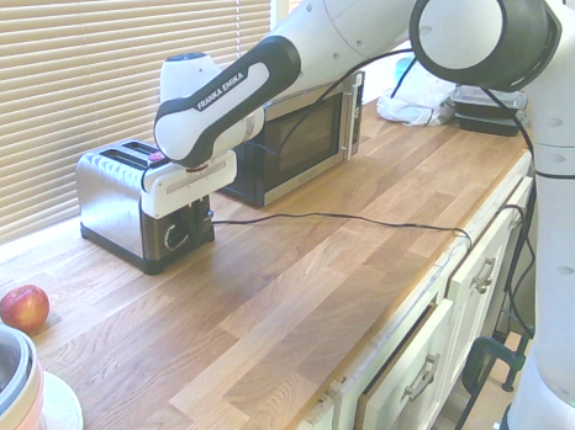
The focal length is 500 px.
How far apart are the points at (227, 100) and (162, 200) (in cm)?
26.9
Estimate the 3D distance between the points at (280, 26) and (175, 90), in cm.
23.9
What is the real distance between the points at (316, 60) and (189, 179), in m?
0.363
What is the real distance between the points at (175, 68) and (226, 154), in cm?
19.5
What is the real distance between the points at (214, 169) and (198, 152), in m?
0.226
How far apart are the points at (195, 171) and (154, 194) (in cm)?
8.1
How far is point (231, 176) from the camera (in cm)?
93.5
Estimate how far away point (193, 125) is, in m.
0.653
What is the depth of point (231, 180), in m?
0.940
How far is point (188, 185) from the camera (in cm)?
85.7
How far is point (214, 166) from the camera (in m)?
0.894
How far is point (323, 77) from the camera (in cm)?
58.8
